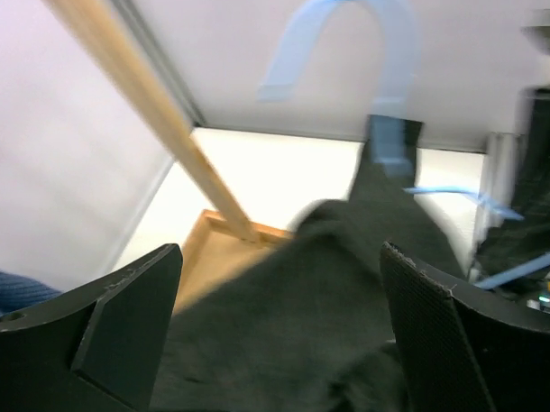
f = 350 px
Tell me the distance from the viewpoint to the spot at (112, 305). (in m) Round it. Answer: Approximately 0.09 m.
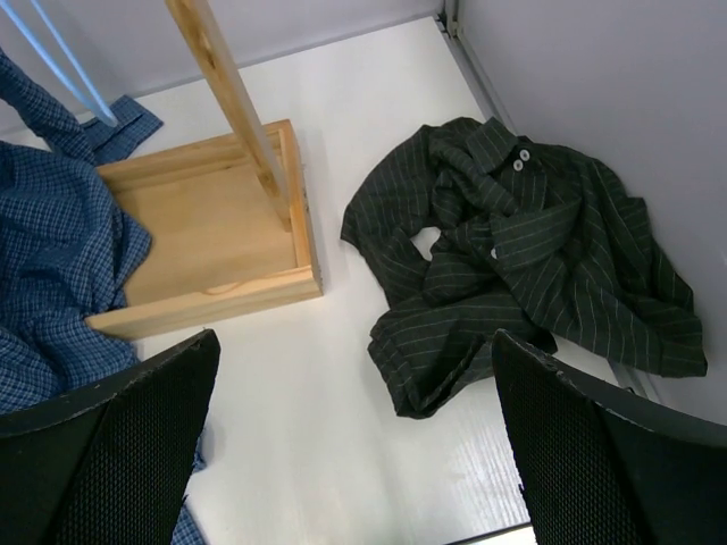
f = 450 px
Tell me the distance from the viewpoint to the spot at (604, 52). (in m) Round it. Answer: Approximately 0.40 m.
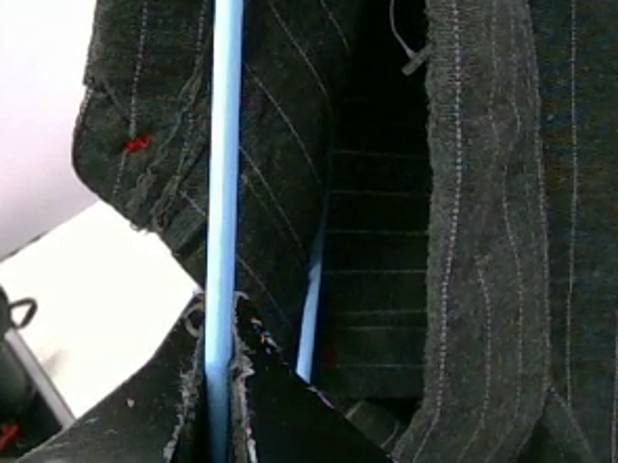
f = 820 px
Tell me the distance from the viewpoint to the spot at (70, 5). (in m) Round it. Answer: Approximately 0.89 m.
